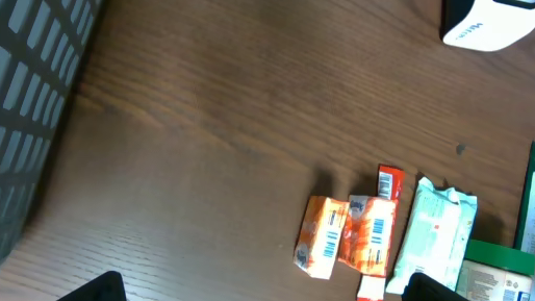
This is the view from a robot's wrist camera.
<question>What lateral offset separates the packet located at [315, 250] from the gripper's fingertips, in centimetres? Leave out the unit. Use signs: + is right.</question>
<answer>5.0</answer>
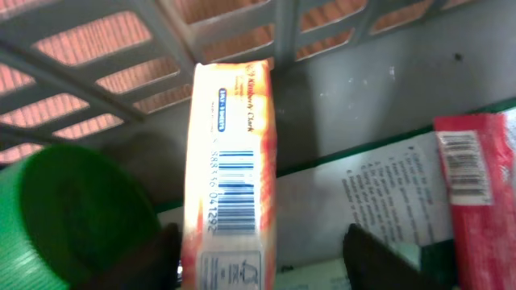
<question>What lateral offset separates the green lid located at [77, 217] from the gripper's fingertips, in centimetres? Leave out the unit. Positive means right.</question>
<answer>-5.8</answer>
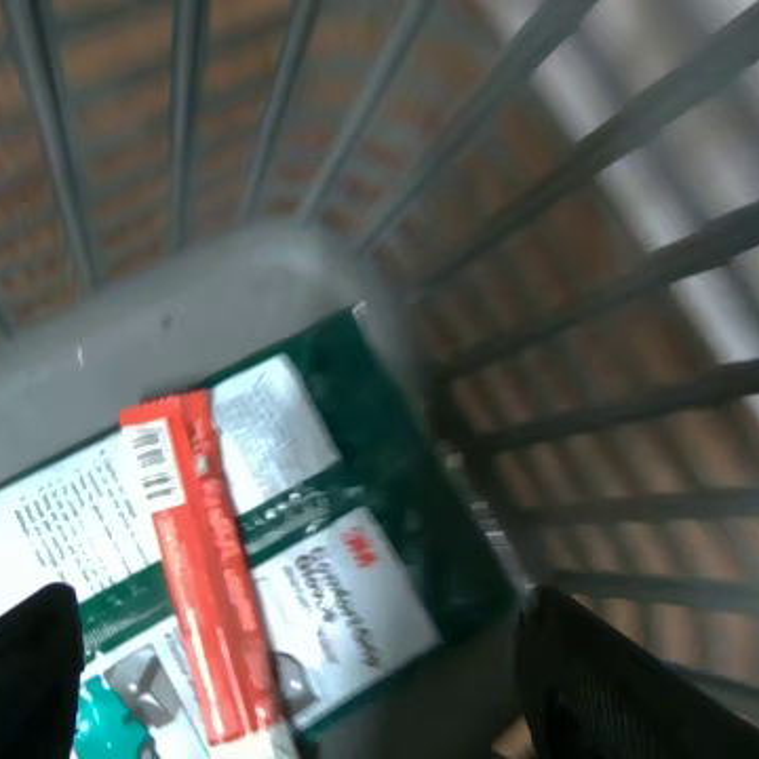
<question>What lateral offset separates the red package located at [178, 488] from the gripper's fingertips, in centimetres? Leave out the unit. Use signs: + is right.</question>
<answer>-4.2</answer>
